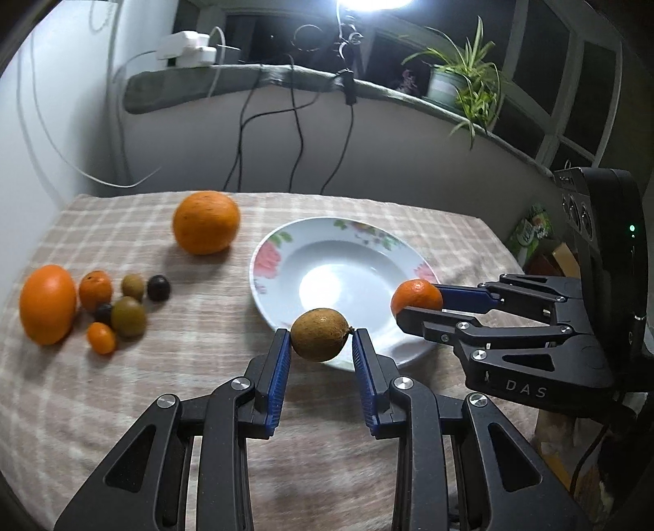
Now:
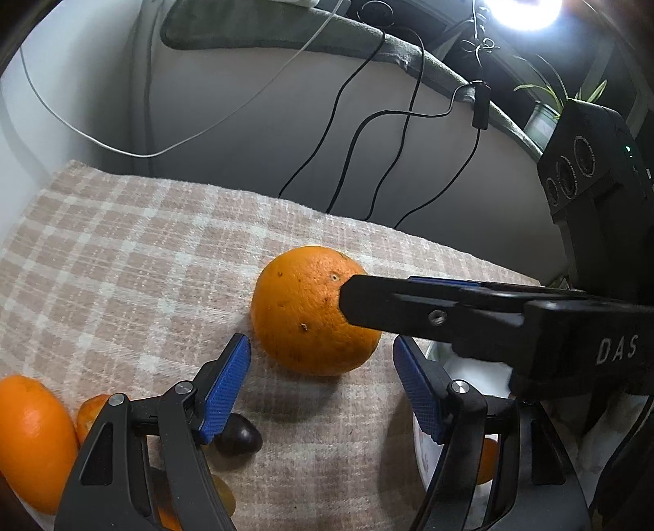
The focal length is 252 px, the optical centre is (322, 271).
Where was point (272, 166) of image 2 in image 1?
[214, 179]
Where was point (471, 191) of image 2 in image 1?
[374, 157]
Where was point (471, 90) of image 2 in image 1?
[338, 79]
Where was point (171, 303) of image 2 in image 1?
[140, 242]
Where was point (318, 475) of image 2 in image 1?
[203, 314]
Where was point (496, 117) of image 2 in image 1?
[370, 90]
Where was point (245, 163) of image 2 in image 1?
[196, 182]
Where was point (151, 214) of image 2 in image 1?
[132, 210]
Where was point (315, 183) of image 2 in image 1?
[247, 184]
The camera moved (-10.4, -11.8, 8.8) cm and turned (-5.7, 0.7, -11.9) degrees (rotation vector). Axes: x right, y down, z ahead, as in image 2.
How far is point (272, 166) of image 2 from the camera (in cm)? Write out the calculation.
Same point in image 1: (214, 179)
Lens distortion: too large to triangulate
Estimated depth ≈ 34.0 cm
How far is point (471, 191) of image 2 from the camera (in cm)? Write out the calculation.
Same point in image 1: (374, 157)
Lens distortion: too large to triangulate
Estimated depth ≈ 36.3 cm
